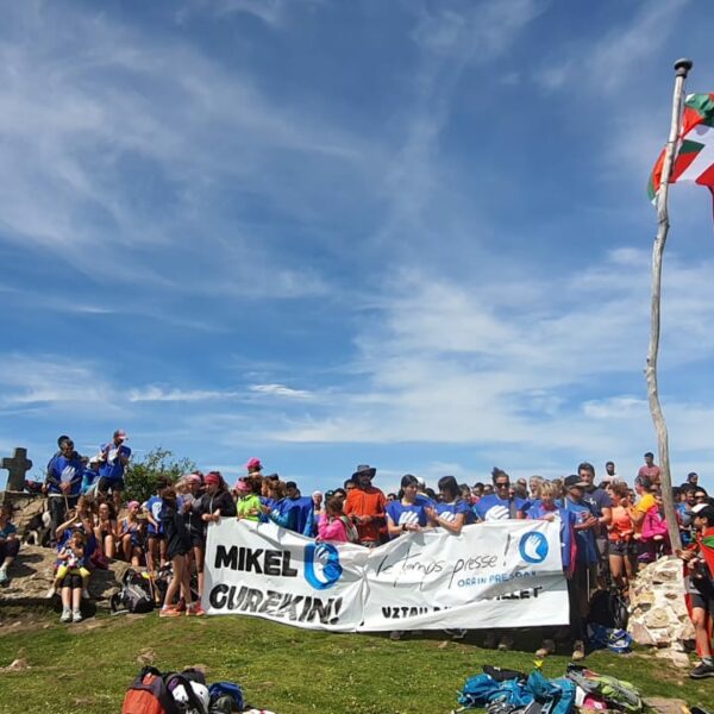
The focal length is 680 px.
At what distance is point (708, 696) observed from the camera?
7.98 meters

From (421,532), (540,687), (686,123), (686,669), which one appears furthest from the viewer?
(686,123)

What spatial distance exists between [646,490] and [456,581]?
16.2 feet

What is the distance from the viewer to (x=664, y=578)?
10250mm

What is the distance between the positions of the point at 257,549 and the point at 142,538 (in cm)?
406

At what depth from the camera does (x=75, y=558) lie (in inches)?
482

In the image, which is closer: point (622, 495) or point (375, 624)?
point (375, 624)

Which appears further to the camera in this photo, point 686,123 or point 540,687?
point 686,123

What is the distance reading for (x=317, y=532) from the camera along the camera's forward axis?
39.7 feet

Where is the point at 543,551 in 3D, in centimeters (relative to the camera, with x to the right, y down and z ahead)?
(272, 284, 994)

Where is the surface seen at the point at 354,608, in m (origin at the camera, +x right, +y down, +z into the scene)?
(-0.05, 3.93, 10.62)

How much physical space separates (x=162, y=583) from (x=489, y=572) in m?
5.92

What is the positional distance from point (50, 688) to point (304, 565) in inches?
171

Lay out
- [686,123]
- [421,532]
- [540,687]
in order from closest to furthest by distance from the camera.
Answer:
[540,687], [421,532], [686,123]

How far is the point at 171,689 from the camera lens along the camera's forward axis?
20.4 ft

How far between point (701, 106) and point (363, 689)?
1184 centimetres

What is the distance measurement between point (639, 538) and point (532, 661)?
3.80 metres

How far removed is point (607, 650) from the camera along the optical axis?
9750mm

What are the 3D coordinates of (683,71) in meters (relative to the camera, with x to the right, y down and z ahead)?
(6.07, -5.29, 12.63)

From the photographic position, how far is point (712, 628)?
8938 mm

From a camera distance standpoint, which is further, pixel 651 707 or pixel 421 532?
pixel 421 532

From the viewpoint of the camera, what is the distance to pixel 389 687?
769 cm

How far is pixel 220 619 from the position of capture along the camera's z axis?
1062cm
